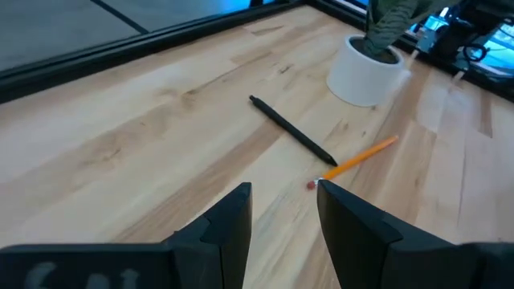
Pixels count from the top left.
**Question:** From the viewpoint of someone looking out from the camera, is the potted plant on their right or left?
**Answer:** Right.

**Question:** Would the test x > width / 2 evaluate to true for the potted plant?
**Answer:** Yes.

